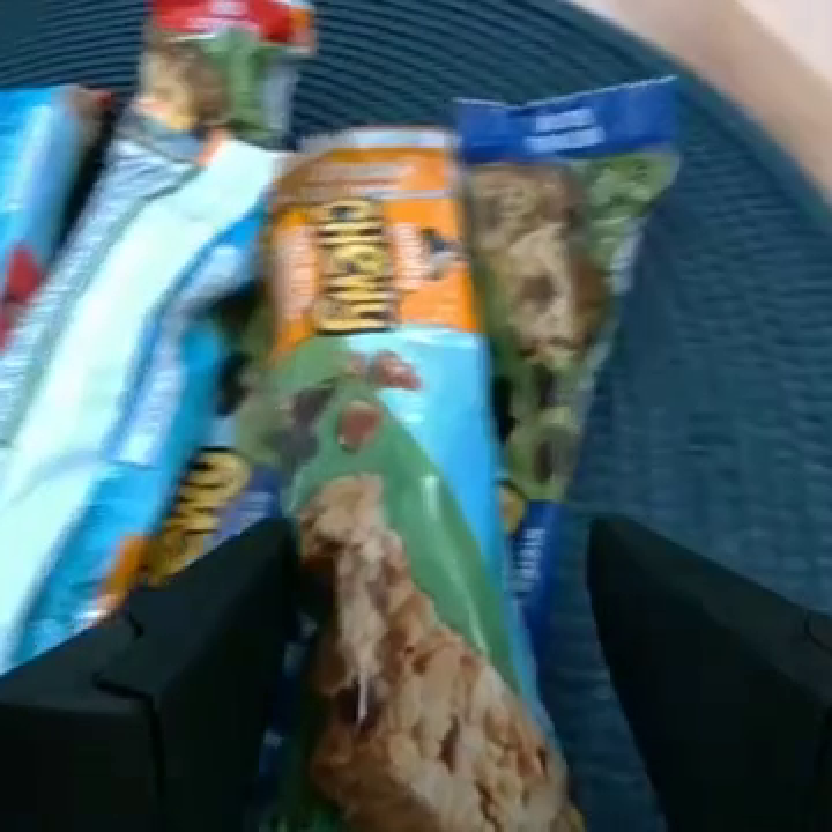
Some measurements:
Query: Tell me the sideways offset of the granola bars at pixel (394, 463) relative to the end effector.
Result: Left: 0.8 centimetres
Query: From the camera's perspective on the wrist, up or down to point at the granola bars at pixel (394, 463)?
Result: Up
